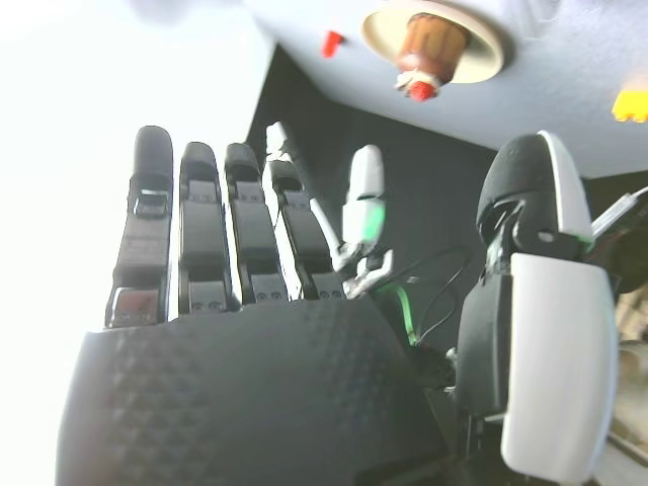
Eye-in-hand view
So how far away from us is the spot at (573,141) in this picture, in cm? 45.8 centimeters.
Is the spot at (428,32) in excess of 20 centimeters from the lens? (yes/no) Yes.
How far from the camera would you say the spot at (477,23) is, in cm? 27.0 centimeters.
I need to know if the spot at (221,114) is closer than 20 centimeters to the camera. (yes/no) No.
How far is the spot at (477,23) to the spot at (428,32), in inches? 1.6 inches.
